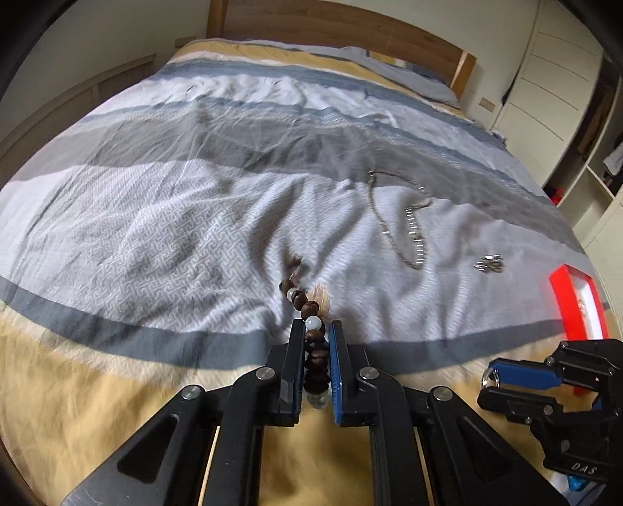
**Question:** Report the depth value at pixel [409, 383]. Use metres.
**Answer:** approx. 0.133m

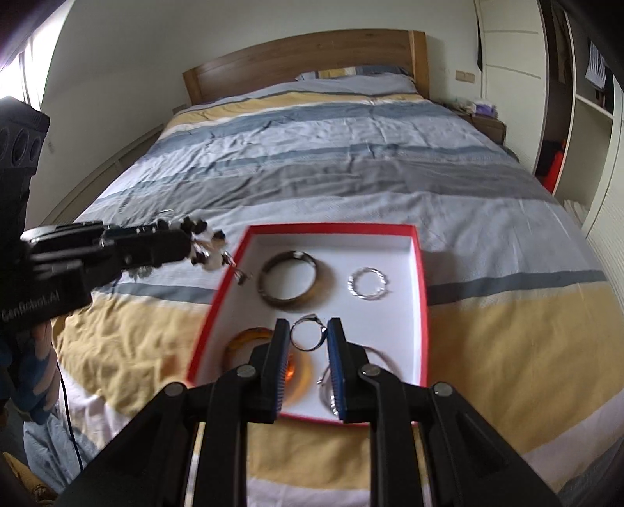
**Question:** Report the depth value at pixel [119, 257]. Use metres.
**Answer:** approx. 0.087m

